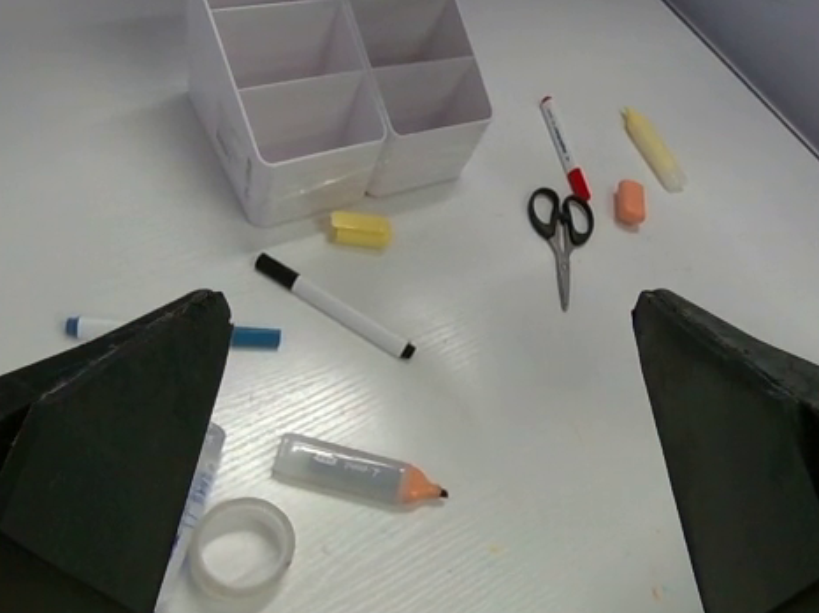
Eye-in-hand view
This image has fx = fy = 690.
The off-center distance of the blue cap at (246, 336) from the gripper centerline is 12 centimetres left.
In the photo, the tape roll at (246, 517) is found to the left of the gripper.
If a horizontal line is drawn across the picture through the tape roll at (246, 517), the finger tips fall above it.
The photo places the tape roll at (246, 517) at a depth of 37 centimetres.
